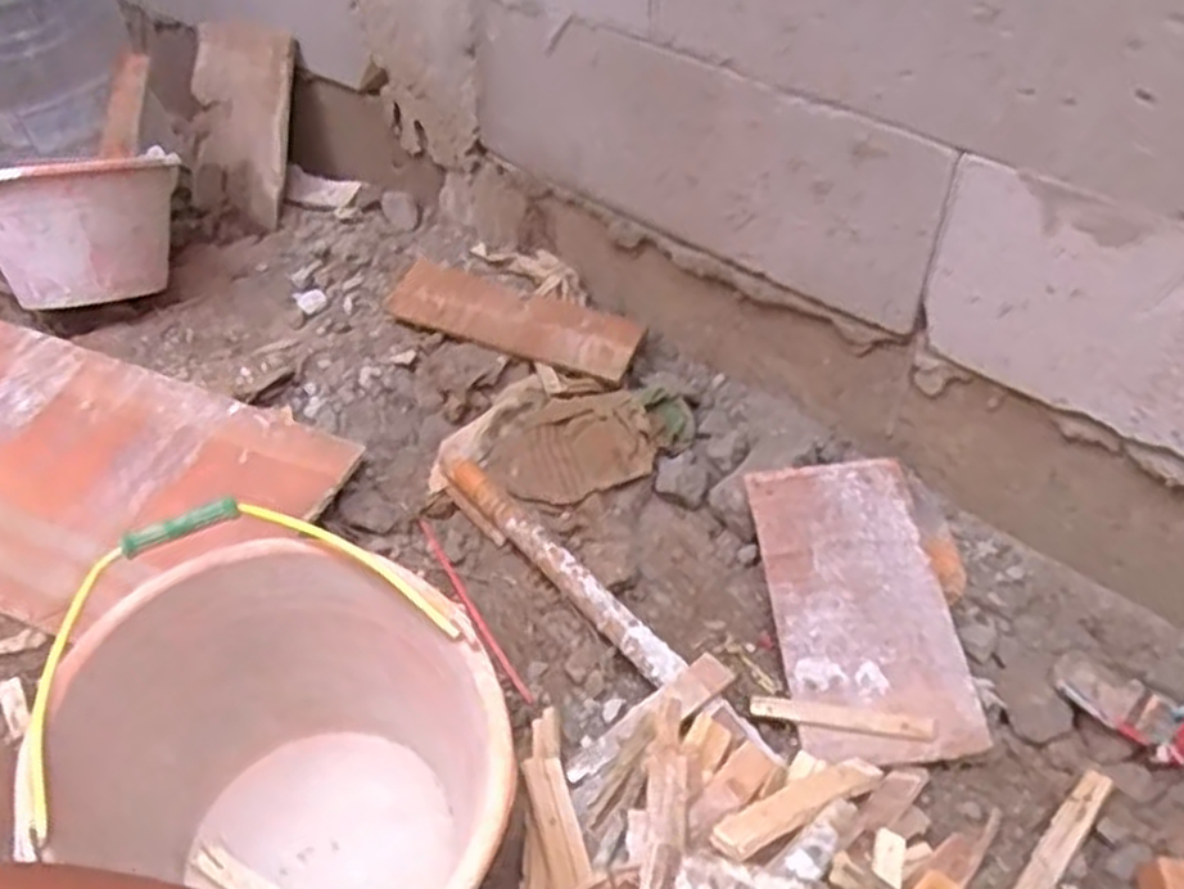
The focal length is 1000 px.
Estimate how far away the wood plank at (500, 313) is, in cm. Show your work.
Edges: (396, 283), (634, 354)
True size ≈ 31.3 cm
Size in pixels = sqrt((634 - 396)^2 + (354 - 283)^2) = 248 px
Depth = focal length * true size / size in pixels = 1000 * 31.3 / 248 = 126.2 cm
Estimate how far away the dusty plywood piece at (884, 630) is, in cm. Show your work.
Edges: (826, 464), (897, 766)
True size ≈ 30.0 cm
Size in pixels = sqrt((897 - 826)^2 + (766 - 464)^2) = 310 px
Depth = focal length * true size / size in pixels = 1000 * 30.0 / 310 = 96.8 cm
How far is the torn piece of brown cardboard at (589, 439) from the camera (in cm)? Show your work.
Edges: (491, 476), (686, 403)
True size ≈ 23.6 cm
Size in pixels = sqrt((686 - 491)^2 + (476 - 403)^2) = 208 px
Depth = focal length * true size / size in pixels = 1000 * 23.6 / 208 = 113.5 cm
